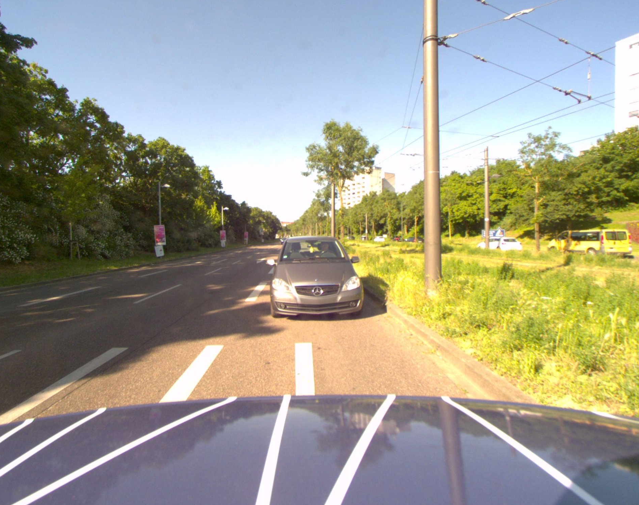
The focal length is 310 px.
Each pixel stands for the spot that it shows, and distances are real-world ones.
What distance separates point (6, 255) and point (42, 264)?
2020 millimetres

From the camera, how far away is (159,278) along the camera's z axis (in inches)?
526

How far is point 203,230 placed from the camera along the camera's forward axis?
45.5 m

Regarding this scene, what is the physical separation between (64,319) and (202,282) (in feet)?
18.3

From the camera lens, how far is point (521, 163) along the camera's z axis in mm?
21820

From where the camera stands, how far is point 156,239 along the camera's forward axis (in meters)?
23.6

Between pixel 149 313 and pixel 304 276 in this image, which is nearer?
pixel 304 276

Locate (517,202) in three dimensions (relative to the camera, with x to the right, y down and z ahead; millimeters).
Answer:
(27730, -7265, 47292)

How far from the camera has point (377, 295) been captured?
808cm

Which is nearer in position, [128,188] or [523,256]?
[523,256]

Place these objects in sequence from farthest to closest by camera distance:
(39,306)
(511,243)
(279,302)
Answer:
1. (511,243)
2. (39,306)
3. (279,302)

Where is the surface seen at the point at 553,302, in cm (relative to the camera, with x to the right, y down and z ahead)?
(419, 91, 618)

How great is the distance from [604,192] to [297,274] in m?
42.6

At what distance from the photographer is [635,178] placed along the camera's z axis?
128ft

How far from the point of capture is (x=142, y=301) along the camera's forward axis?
8338 millimetres

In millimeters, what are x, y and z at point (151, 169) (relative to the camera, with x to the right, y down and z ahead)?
(-14527, -7064, 24698)

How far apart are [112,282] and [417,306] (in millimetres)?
12293

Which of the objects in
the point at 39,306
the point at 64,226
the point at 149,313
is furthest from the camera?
the point at 64,226

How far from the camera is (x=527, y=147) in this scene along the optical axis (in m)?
21.5

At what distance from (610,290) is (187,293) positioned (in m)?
11.0

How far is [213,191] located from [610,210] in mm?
56616

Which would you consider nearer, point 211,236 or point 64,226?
point 64,226

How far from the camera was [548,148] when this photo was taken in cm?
1936
